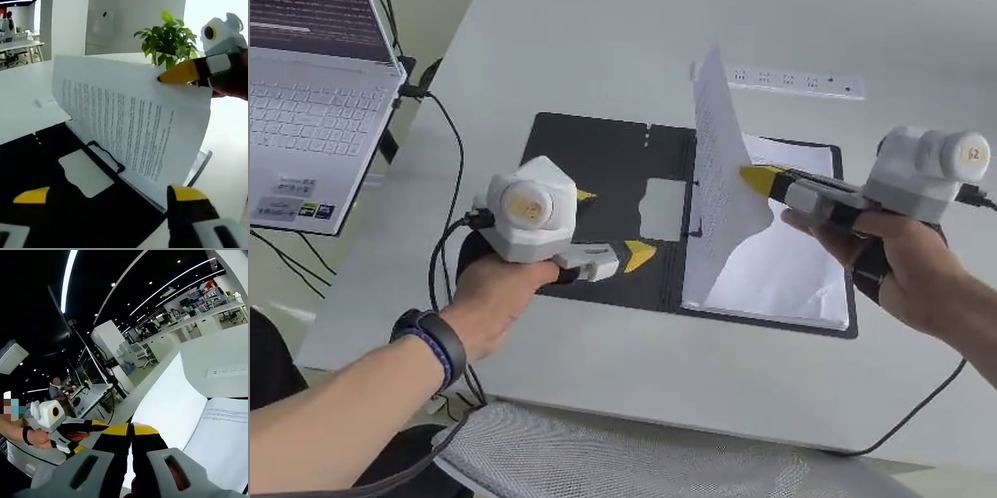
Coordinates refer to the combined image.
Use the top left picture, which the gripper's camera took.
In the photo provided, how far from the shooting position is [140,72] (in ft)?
0.658

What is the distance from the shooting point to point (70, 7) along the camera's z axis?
2115mm

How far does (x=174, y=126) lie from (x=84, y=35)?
3109 mm

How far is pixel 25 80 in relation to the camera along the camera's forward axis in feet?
1.980

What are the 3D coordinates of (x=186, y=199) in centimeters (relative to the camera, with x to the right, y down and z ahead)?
(4.1, 4.8, 8.9)

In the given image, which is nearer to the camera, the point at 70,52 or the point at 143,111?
the point at 143,111

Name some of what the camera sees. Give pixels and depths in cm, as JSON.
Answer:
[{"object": "potted plant", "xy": [168, 47], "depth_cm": 76.6}]

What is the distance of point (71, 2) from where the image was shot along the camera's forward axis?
6.790 ft

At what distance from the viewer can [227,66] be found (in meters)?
0.161

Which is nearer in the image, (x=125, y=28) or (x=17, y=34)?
(x=125, y=28)

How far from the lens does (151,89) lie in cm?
20.0

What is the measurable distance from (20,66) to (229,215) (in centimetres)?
113.5

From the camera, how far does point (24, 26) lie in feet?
16.125

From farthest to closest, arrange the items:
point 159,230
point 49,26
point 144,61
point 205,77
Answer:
point 49,26
point 144,61
point 159,230
point 205,77

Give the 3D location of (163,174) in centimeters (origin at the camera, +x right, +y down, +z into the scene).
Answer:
(6.0, 7.6, 22.9)

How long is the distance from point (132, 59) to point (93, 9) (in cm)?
285.8

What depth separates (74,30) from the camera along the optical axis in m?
2.466

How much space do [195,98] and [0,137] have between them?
40.2 cm
